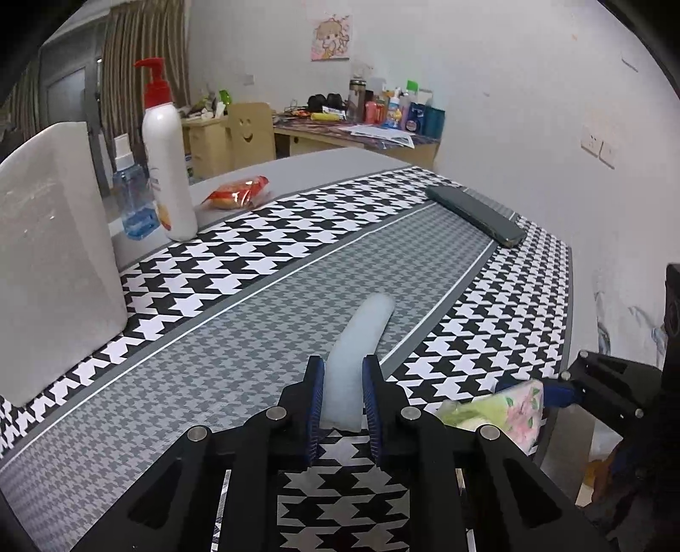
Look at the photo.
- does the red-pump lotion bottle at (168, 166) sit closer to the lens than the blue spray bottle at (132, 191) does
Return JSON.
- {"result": true}
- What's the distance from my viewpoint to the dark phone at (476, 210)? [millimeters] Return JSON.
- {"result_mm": 329}
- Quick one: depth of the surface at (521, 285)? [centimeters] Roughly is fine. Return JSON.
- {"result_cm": 24}
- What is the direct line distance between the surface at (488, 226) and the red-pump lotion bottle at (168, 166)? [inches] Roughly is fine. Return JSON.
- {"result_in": 15}
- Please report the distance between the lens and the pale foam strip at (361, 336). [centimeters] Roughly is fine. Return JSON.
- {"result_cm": 17}
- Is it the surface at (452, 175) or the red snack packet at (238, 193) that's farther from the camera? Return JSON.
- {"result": "surface at (452, 175)"}
